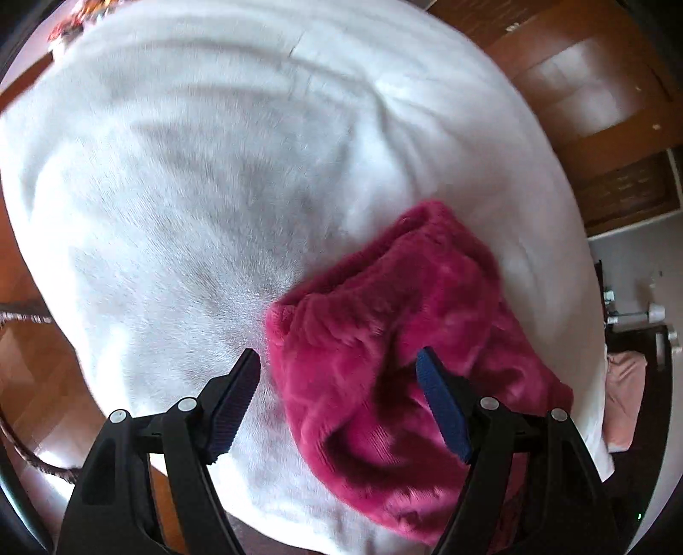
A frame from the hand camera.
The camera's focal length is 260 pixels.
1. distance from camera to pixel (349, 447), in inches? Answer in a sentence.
Pixel (349, 447) lies at roughly 5.2 in from the camera.
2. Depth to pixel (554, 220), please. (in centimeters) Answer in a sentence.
The depth of pixel (554, 220) is 33.2 cm.
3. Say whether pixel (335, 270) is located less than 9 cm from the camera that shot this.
No
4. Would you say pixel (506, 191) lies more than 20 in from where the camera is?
No
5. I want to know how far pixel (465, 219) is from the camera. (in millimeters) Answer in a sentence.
Seen from the camera, pixel (465, 219) lies at a depth of 241 mm.
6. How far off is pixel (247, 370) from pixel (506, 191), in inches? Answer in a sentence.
distance from pixel (506, 191) to pixel (247, 370) is roughly 14.1 in
